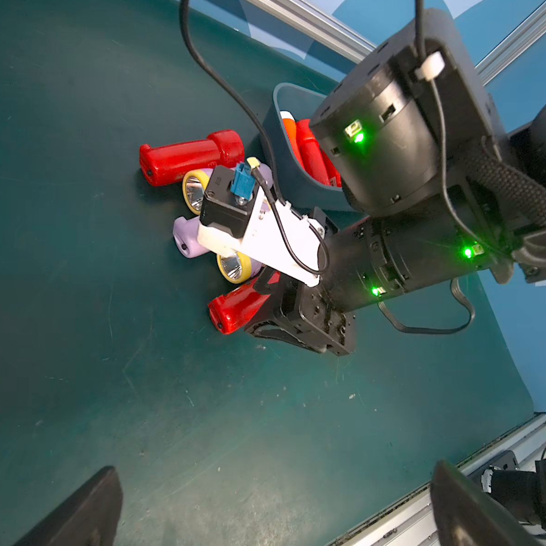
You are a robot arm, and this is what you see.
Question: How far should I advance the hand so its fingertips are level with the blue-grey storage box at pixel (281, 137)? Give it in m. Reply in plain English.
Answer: Depth-wise, along the approach, the blue-grey storage box at pixel (281, 137) lies in front of the fingers by 0.379 metres.

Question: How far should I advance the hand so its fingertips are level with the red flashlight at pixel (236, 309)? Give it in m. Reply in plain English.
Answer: Depth-wise, along the approach, the red flashlight at pixel (236, 309) lies in front of the fingers by 0.198 metres.

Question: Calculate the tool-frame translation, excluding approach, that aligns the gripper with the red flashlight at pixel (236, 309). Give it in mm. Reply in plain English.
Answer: In the tool frame, pointing the fingers straight at the red flashlight at pixel (236, 309) calls for a shift of 40 millimetres left and 71 millimetres down.

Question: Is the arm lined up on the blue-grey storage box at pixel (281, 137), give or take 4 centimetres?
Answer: nope

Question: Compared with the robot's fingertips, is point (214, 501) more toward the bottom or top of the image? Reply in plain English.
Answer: Point (214, 501) is nearer the bottom of the image than the robot's fingertips.

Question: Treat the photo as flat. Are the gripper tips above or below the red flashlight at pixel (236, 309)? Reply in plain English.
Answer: In the photo, the gripper tips are below the red flashlight at pixel (236, 309).

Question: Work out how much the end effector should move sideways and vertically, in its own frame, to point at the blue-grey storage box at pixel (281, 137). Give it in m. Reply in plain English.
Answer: The sideways and vertical offset from the gripper's axis to the blue-grey storage box at pixel (281, 137) is 0.007 metres right and 0.066 metres up.

